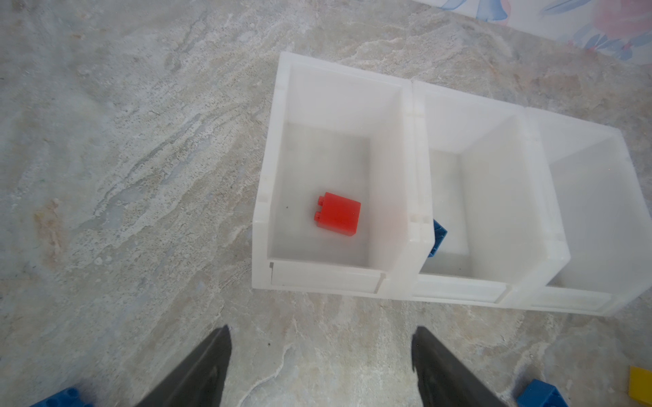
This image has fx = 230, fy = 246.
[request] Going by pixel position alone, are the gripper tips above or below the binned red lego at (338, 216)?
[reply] below
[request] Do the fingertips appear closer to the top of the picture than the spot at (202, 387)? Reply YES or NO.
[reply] YES
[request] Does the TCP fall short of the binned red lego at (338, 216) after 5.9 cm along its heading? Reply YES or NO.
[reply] YES
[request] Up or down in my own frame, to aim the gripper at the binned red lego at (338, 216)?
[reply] down
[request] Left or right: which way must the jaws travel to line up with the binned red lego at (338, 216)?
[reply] right
